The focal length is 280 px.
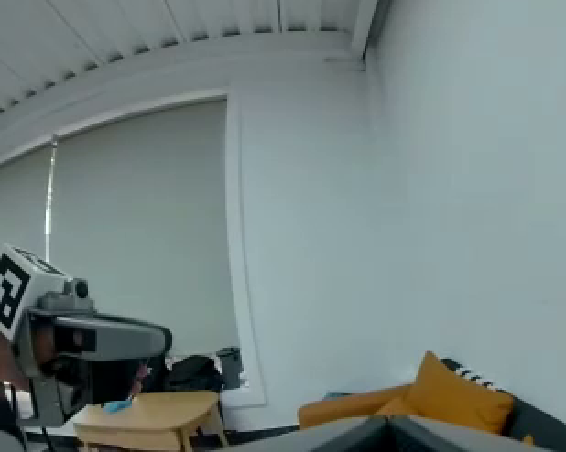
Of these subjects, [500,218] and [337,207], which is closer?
[500,218]

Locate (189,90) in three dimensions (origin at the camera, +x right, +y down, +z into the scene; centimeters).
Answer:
(-73.7, -101.0, 216.0)

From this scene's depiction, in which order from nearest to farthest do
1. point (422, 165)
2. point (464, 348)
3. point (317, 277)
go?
point (464, 348), point (422, 165), point (317, 277)

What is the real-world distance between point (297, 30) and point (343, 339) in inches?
89.20

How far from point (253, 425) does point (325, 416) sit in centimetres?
93.7

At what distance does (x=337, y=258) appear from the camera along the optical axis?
68.21 inches

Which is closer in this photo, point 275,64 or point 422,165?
point 422,165

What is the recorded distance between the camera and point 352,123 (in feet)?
6.270

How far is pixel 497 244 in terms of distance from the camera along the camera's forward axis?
615 mm

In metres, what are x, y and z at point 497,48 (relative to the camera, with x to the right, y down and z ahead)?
(0.533, -0.539, 0.579)

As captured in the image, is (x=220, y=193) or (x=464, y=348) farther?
(x=220, y=193)

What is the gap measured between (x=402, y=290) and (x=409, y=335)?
0.862ft

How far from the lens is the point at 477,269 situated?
2.341 ft

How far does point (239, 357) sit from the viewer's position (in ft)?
5.903

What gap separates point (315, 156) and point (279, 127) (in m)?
0.334

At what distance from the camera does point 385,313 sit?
1614 mm

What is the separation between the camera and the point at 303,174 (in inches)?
73.91

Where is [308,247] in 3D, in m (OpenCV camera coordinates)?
(0.156, 0.135, 1.775)

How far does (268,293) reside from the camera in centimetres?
175.8

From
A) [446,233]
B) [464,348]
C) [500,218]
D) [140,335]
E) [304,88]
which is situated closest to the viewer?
[140,335]

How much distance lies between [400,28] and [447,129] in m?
0.885

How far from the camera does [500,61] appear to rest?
57.1 centimetres

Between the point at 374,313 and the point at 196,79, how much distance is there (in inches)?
84.31
